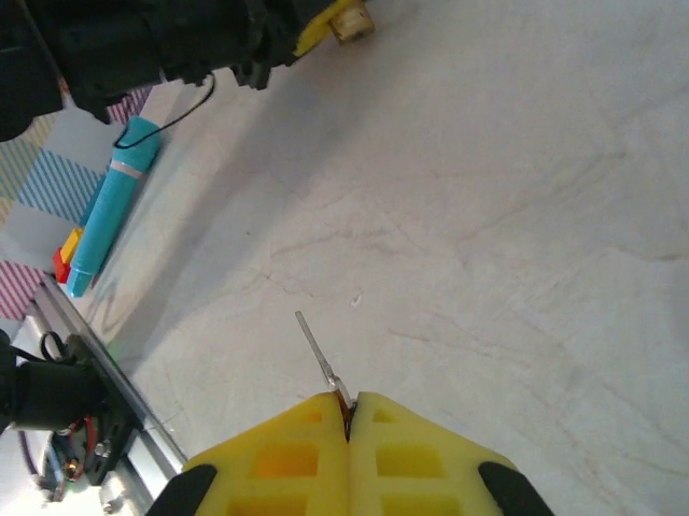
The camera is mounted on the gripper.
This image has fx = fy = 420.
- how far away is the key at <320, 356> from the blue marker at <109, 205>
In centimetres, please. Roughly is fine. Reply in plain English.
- The actual distance between the blue marker at <109, 205> and the key at <320, 356> is close to 38 cm.
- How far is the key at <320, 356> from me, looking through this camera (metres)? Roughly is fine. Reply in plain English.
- The z-distance from the camera to the key at <320, 356> is 0.26 m.
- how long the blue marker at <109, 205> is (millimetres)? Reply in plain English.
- Measured along its longest side, the blue marker at <109, 205> is about 229 mm.
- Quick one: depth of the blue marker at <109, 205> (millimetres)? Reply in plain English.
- In camera coordinates, the blue marker at <109, 205> has a depth of 508 mm.
